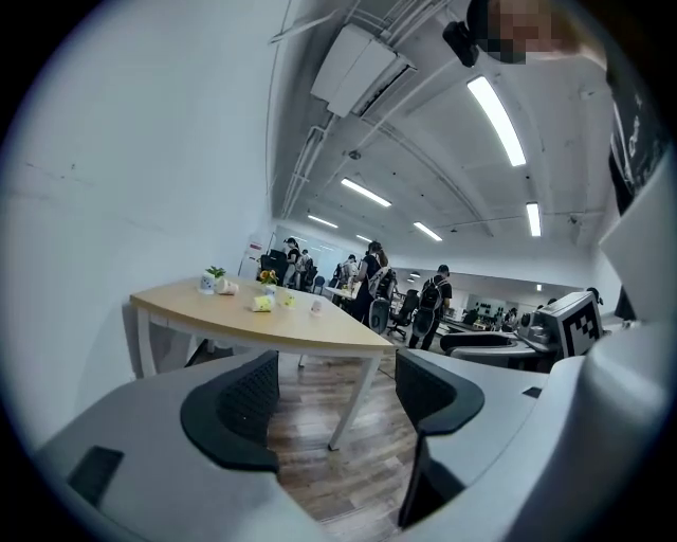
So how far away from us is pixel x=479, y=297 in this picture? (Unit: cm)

413

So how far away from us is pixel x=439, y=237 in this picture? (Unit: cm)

424

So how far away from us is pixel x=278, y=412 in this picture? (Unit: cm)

85

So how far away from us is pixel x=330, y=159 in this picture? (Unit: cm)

338

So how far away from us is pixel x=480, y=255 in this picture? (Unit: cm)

413

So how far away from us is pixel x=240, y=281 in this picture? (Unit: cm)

108

